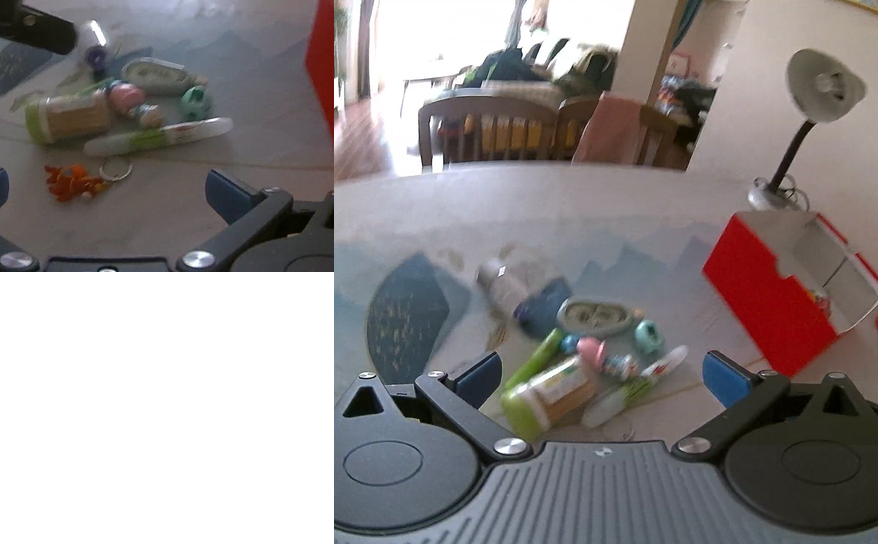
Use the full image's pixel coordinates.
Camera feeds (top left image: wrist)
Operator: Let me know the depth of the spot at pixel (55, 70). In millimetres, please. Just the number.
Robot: 374
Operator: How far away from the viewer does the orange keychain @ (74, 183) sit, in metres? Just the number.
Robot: 0.259
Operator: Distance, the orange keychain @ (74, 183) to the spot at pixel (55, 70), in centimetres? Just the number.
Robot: 18.1
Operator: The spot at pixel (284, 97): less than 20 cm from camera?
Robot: No
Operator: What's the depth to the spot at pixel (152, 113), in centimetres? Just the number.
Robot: 29.1
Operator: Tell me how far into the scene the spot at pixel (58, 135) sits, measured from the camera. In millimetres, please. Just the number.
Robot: 289
